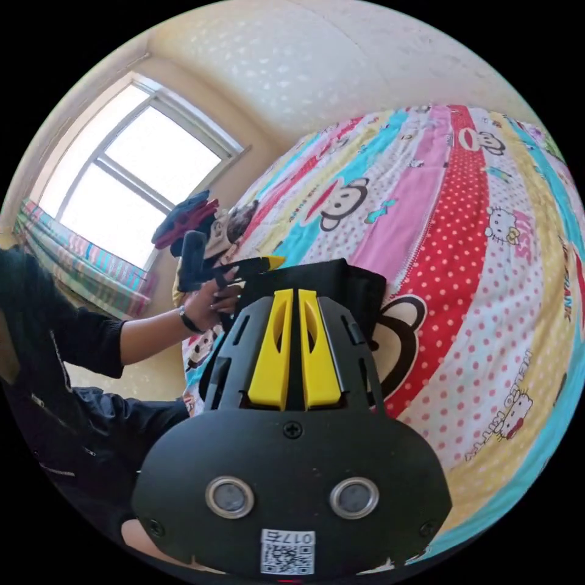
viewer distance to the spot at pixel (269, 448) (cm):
3.9
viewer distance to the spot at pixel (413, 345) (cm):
15.0
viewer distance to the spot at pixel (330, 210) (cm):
34.4
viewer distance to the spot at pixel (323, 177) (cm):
43.6
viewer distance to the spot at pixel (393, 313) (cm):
18.2
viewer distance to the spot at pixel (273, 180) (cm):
80.3
